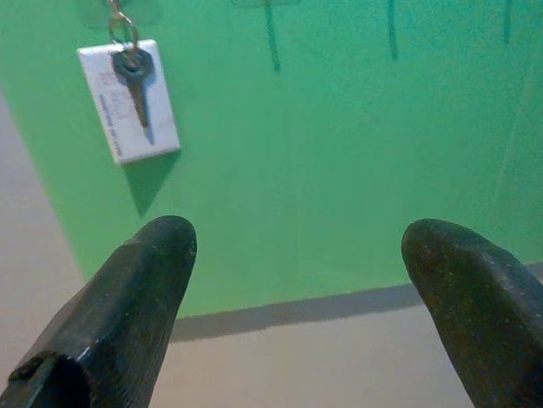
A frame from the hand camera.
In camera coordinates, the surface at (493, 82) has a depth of 31 cm.
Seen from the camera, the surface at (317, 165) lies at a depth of 33 cm.
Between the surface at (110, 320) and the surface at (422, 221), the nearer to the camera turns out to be the surface at (110, 320).
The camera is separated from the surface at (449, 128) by 33 cm.
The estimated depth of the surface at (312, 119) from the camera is 30 cm.
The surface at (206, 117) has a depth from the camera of 29 cm.
